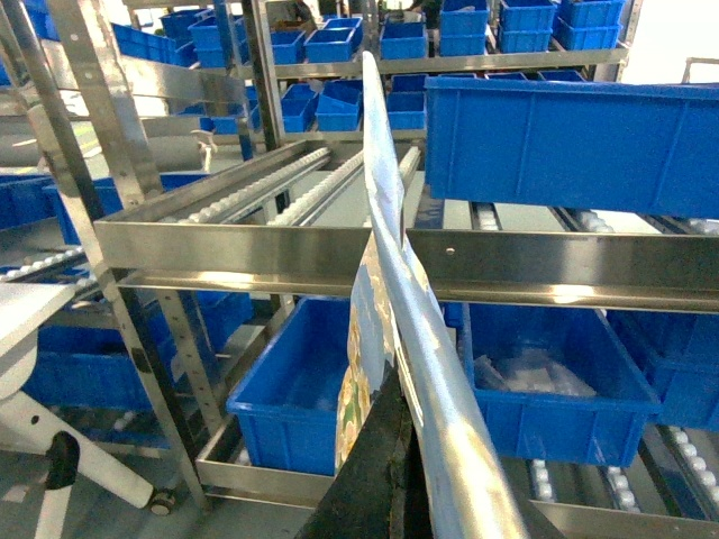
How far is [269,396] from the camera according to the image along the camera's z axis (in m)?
1.006

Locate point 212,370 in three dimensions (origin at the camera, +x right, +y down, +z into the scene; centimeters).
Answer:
(-34.5, 20.1, 99.0)

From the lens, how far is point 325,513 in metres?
0.060

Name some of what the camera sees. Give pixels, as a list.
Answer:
- flower gift bag (389, 337)

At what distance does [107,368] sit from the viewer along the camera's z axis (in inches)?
44.93

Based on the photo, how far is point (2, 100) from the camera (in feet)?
2.118

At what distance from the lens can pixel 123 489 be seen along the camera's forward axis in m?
1.078

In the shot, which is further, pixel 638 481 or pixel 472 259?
pixel 638 481

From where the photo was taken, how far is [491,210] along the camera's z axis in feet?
2.280

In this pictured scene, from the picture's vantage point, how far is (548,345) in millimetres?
1226

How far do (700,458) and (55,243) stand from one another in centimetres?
181.3

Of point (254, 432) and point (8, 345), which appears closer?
point (8, 345)

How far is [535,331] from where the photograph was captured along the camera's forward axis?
1225 mm

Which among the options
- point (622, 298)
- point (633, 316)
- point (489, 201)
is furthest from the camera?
point (633, 316)

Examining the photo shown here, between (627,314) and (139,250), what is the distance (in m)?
1.022

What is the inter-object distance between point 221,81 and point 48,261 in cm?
64.6

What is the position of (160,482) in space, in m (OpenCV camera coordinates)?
(-0.591, 0.575, 1.264)

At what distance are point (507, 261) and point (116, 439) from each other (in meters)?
1.073
